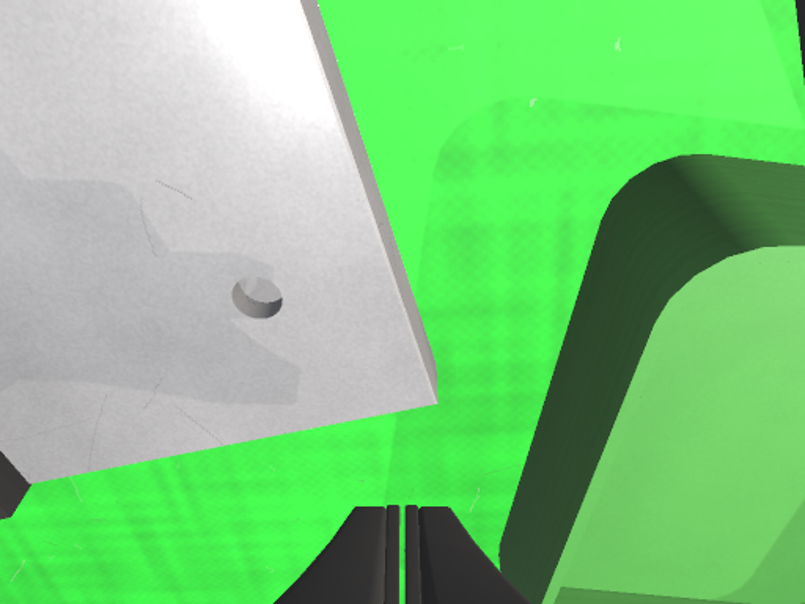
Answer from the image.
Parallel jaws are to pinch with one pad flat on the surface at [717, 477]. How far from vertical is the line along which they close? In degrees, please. 0
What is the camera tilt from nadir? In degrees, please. 34
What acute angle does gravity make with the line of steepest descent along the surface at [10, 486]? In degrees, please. 0
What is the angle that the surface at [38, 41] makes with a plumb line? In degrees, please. 90
